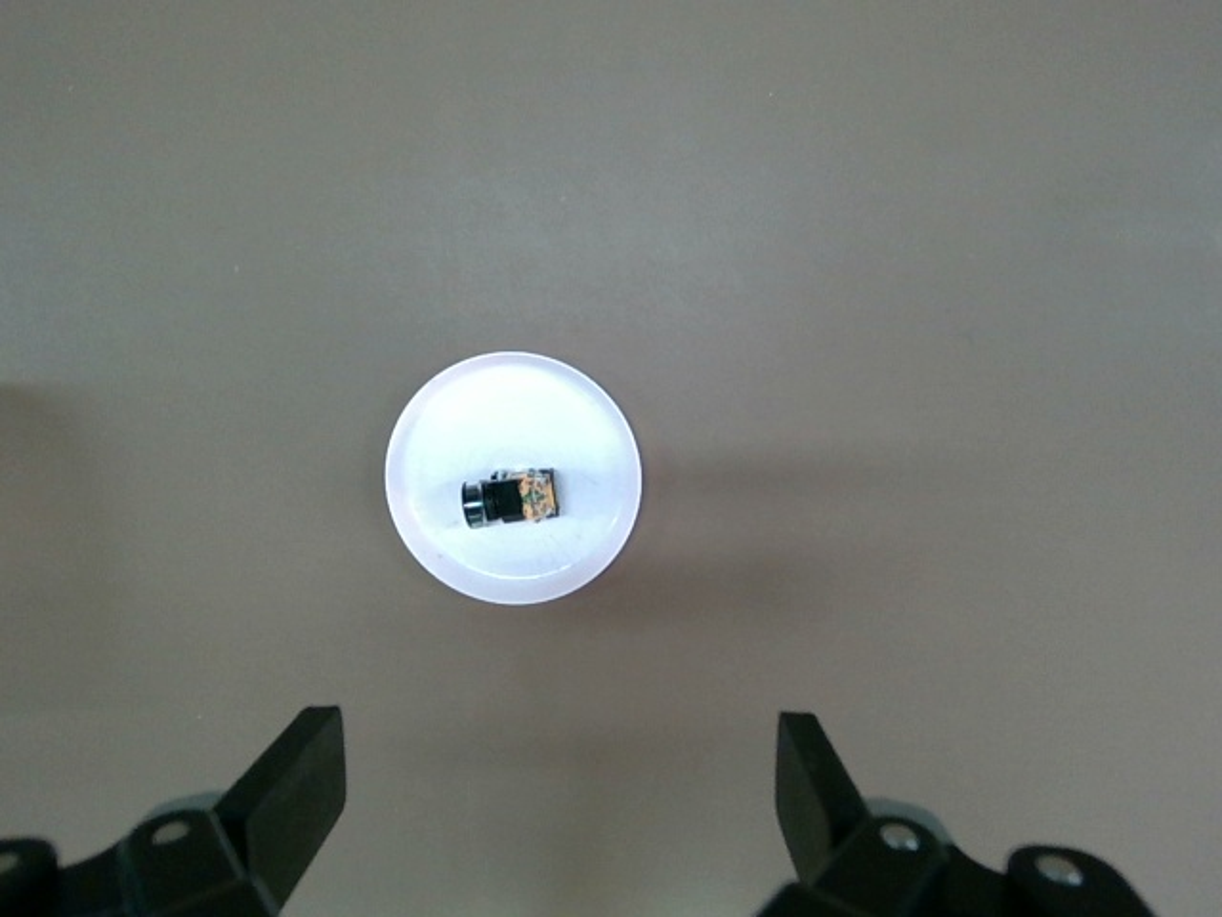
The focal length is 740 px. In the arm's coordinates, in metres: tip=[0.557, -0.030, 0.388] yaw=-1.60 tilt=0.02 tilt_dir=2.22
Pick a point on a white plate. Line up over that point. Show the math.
White plate: at (499, 411)
Where the gripper would land: (603, 476)
Gap right in the image: about -0.075 m
Gap up in the image: about 0.049 m
Image right, in the arm's axes = (cos(yaw), sin(yaw)) = (cos(-1.60), sin(-1.60)) = (-0.029, -1.000)
Image up, in the arm's axes = (-sin(yaw), cos(yaw)) = (1.000, -0.029)
Move = gap right * image right + gap up * image up = -0.075 * (-0.029, -1.000) + 0.049 * (1.000, -0.029) = (0.051, 0.074) m
New position = tip + move = (0.557, -0.030) + (0.051, 0.074) = (0.608, 0.044) m
Distance to move = sqrt(0.051^2 + 0.074^2) = 0.090 m
Lined up already (within 0.02 m)? 0.090 >= 0.02, so no
